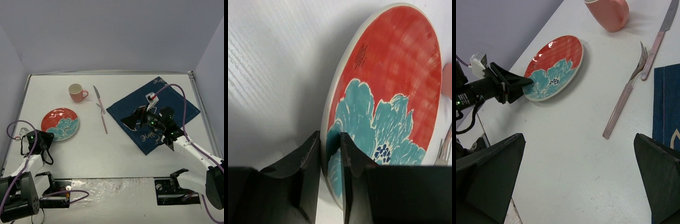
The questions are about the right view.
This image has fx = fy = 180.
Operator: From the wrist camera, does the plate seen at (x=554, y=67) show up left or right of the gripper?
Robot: Should be left.
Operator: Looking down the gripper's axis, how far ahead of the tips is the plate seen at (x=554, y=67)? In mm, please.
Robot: 357 mm along the approach axis.
